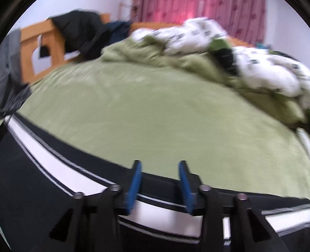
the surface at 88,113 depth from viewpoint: 26 centimetres
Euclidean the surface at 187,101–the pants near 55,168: 33 centimetres
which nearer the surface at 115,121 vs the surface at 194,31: the surface at 115,121
